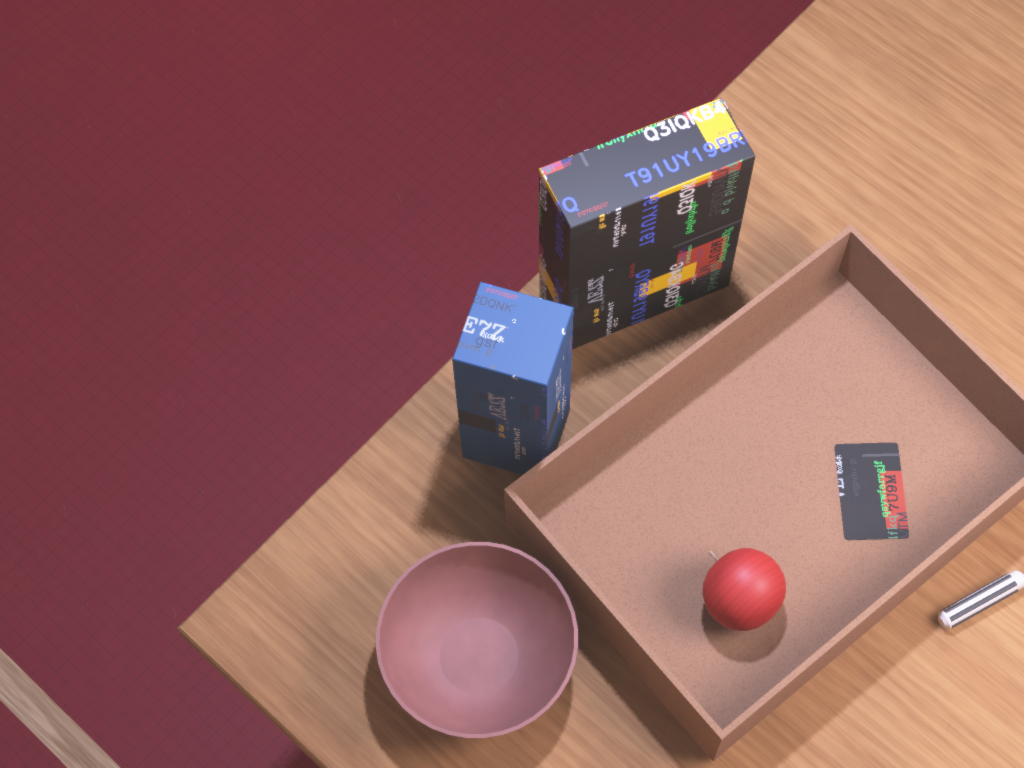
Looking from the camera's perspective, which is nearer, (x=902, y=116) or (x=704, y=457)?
(x=704, y=457)

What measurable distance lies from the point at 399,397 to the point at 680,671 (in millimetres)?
861

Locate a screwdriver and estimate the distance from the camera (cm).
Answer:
(981, 599), 145.6 cm

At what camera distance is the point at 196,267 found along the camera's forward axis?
231.6cm

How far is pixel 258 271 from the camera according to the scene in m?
2.312

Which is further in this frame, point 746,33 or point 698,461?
point 746,33

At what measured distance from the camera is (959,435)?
1530mm

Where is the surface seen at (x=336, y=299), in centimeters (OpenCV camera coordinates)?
(-22.4, -10.8, 229.4)

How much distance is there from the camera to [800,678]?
139.8cm

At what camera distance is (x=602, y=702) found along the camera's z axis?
144.3 centimetres

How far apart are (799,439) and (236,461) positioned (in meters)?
0.892

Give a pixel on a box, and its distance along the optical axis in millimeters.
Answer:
(643,220), 1409 millimeters

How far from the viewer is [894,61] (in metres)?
1.689

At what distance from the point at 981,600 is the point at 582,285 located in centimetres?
41.1

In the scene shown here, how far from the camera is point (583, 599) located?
4.748ft

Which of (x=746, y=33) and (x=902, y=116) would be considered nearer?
(x=902, y=116)

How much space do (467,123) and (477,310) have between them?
3.523 feet

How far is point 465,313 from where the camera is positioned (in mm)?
2283

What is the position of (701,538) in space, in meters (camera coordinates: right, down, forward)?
(0.157, 0.128, 1.495)
